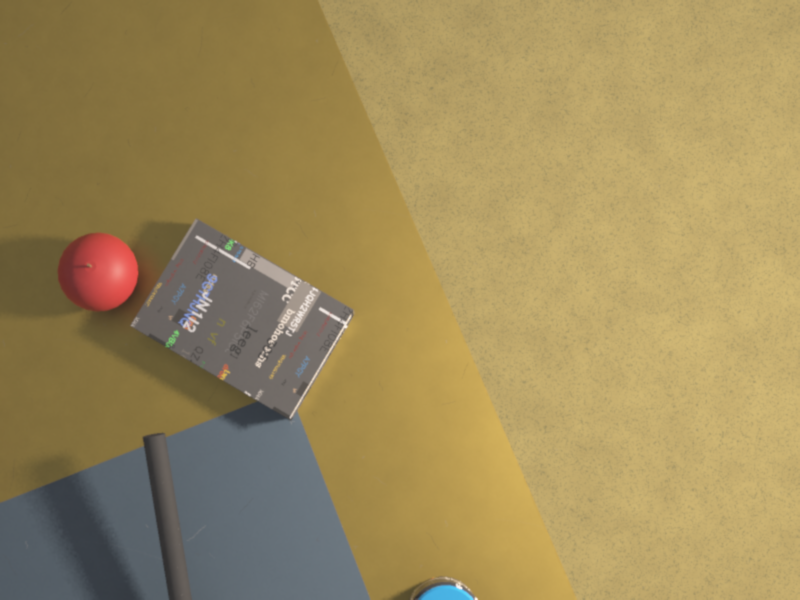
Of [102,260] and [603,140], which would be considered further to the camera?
[603,140]

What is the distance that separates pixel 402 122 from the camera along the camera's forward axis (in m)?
2.389

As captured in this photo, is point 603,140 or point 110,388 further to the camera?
point 603,140

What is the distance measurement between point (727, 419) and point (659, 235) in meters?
0.303

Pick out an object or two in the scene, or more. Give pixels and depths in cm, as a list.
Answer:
- book (243,319): 150.1 cm

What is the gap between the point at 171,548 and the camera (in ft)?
4.756

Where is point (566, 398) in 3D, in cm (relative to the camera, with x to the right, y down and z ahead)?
(25.6, 15.2, 233.2)

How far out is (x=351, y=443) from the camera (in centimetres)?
151.9

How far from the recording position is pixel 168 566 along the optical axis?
1.452 m

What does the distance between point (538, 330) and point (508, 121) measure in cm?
33.4

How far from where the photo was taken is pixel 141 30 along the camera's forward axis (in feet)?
5.168

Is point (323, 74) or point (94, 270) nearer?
point (94, 270)

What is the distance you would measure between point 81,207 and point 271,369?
10.38 inches

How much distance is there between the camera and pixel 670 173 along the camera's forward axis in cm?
237.8

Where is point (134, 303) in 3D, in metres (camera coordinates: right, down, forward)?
(-0.269, 0.004, 1.538)

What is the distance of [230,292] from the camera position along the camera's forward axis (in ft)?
4.935

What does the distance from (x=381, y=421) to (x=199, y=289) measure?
22.5 centimetres

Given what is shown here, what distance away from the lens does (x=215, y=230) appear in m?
1.513
